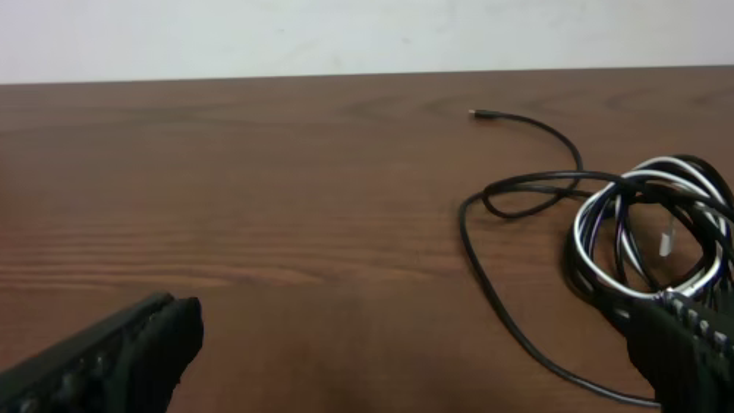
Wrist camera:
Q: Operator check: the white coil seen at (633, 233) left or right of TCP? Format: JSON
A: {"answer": "right"}
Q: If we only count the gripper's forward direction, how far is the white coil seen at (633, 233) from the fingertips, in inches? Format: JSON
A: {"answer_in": 9}
